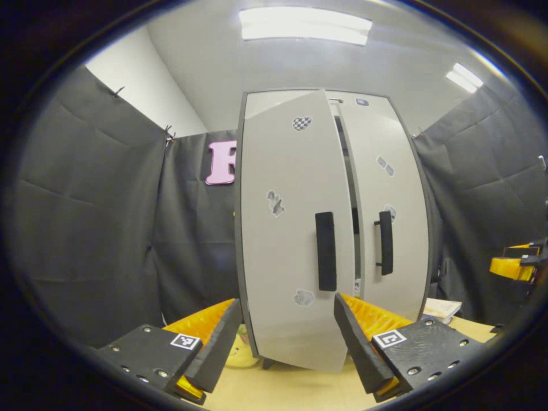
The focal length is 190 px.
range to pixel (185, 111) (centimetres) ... 41
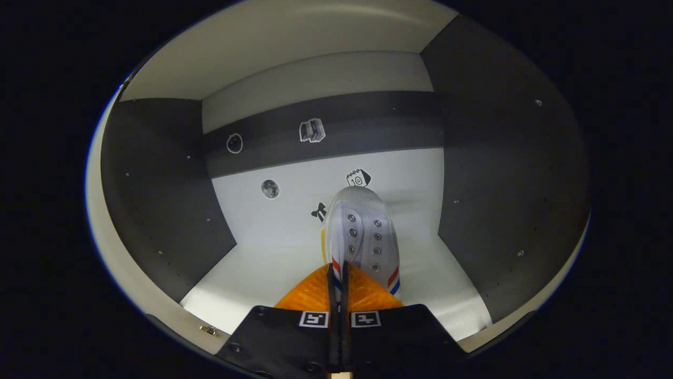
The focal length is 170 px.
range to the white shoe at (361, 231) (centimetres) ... 15
